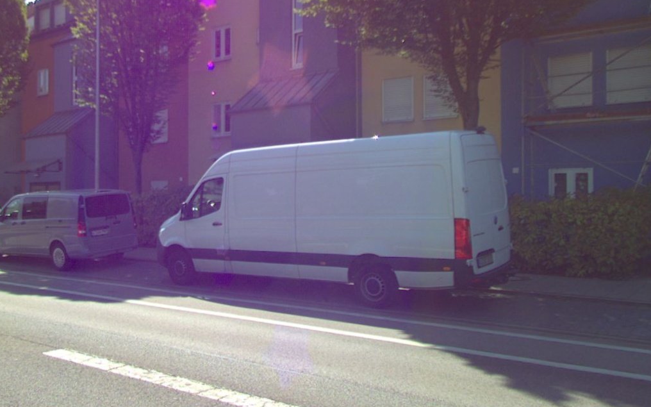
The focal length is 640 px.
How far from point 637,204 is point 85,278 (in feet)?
36.2

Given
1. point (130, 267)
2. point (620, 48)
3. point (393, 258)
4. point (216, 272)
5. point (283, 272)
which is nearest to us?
point (393, 258)

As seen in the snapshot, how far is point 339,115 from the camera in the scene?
18.6 metres

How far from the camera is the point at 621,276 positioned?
42.0 feet

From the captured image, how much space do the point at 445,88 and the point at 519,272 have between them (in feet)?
29.3

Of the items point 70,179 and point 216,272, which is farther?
point 70,179

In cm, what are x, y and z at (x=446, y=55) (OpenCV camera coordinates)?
(277, -339, 1570)

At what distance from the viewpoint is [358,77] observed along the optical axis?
1956 centimetres

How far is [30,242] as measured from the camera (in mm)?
15269

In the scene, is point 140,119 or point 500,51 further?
point 140,119

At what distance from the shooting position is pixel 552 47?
16.9 metres

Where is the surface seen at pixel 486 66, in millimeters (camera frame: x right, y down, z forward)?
(3472, -2973, 15009)

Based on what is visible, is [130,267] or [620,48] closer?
[130,267]

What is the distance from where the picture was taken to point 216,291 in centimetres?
1217

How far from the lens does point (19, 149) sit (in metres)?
30.5

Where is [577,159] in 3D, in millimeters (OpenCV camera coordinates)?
(5927, -1055, 16700)

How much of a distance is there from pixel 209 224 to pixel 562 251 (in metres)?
6.65

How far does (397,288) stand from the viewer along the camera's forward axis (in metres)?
10.2

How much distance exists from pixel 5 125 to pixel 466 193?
90.1 feet

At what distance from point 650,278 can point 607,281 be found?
1042 mm

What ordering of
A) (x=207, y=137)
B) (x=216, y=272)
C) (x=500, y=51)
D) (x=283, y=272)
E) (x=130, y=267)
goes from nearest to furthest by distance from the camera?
(x=283, y=272), (x=216, y=272), (x=500, y=51), (x=130, y=267), (x=207, y=137)

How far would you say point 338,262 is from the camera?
34.8 ft

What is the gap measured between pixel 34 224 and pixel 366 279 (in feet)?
30.4
